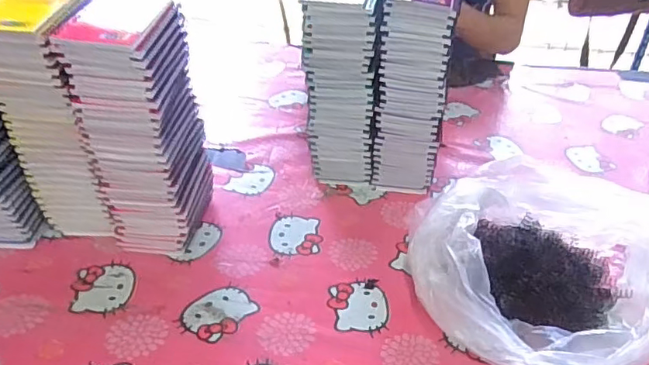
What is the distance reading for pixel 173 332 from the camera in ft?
2.108

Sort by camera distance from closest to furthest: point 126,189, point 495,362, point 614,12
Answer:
1. point 495,362
2. point 126,189
3. point 614,12

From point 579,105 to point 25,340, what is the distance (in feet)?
3.344

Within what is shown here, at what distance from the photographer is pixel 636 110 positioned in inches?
40.92

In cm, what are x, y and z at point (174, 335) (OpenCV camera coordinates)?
(-17.2, 18.2, 63.8)

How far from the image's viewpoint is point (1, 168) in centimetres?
70.7

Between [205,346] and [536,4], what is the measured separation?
157.2 cm

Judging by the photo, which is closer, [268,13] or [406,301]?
[406,301]

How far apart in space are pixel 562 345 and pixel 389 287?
22.5cm

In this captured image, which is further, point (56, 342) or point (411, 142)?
point (411, 142)

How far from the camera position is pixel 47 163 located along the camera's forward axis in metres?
0.738

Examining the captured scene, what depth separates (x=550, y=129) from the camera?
3.263 ft

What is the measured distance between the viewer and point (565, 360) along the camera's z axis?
0.542 m

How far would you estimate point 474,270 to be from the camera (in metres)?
0.619

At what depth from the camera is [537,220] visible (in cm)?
72.9

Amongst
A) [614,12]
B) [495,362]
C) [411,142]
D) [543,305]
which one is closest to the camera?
[495,362]

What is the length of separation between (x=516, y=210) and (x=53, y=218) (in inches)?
25.11

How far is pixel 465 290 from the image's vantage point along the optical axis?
1.960 feet

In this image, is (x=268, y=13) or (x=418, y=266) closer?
(x=418, y=266)

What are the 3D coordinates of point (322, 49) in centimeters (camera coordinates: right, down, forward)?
(0.2, -17.2, 73.4)

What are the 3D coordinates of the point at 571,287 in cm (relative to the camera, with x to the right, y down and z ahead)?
(30.7, 13.0, 62.4)

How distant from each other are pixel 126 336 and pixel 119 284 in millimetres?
87

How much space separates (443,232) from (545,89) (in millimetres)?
597
